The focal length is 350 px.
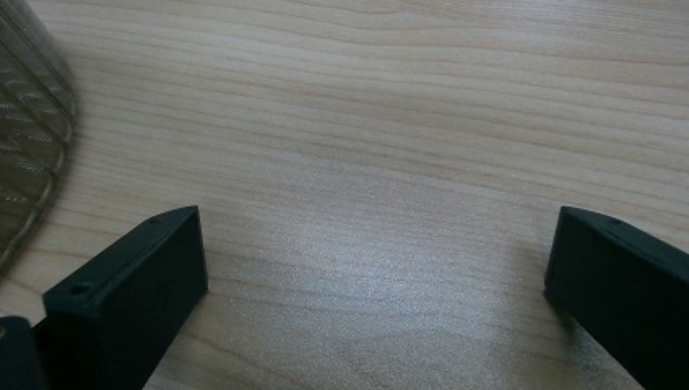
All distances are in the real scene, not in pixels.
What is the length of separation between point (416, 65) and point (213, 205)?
0.319 ft

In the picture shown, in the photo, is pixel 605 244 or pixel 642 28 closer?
pixel 605 244

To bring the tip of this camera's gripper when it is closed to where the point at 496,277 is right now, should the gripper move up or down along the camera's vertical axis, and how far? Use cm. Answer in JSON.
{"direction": "down", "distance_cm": 1.8}

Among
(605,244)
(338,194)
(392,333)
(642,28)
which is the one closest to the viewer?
(605,244)

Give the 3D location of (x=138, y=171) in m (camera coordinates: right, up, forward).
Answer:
(-0.073, 0.008, 0.125)

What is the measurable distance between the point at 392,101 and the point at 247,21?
0.260 ft

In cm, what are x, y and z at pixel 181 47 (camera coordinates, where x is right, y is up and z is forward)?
(-7.1, 6.4, 15.4)

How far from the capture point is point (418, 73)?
0.144m

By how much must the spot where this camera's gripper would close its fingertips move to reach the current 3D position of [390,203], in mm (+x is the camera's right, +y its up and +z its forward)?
(7, 3, 5)

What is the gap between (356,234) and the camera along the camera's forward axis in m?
0.113

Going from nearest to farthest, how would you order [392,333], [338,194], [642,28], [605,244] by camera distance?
[605,244], [392,333], [338,194], [642,28]

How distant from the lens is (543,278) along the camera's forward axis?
0.105 m

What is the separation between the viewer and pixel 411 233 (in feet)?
0.370

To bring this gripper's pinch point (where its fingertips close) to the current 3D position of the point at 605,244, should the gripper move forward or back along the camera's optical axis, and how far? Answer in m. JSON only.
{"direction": "back", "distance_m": 0.043}

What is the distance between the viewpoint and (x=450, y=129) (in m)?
0.131

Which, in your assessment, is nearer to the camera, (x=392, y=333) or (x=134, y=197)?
(x=392, y=333)

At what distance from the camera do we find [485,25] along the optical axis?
15.7 cm

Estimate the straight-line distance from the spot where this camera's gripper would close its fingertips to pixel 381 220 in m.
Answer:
0.004

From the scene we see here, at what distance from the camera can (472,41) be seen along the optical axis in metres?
0.152

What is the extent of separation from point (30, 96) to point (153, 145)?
37 mm

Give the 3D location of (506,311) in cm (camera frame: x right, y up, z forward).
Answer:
(4.7, -3.4, 10.1)

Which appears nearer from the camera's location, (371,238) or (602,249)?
(602,249)

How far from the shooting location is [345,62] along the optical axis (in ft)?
0.484

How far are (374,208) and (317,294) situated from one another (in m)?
0.033

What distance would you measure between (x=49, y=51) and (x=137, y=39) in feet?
0.132

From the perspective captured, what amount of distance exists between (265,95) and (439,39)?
0.258ft

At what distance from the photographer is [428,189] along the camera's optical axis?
0.120 m
